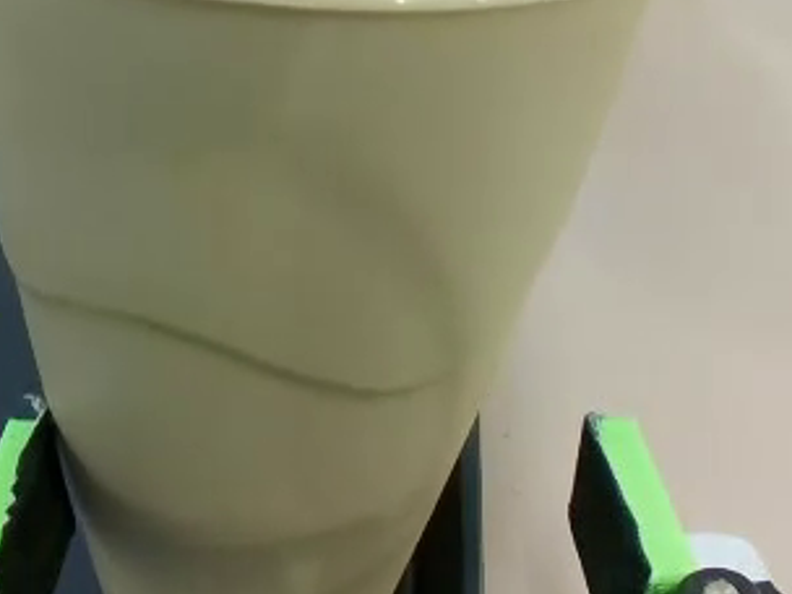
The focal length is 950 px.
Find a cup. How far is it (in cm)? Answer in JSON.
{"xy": [298, 14], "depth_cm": 6.6}
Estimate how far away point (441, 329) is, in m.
0.100
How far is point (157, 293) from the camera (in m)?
0.092
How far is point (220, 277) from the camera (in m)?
0.088
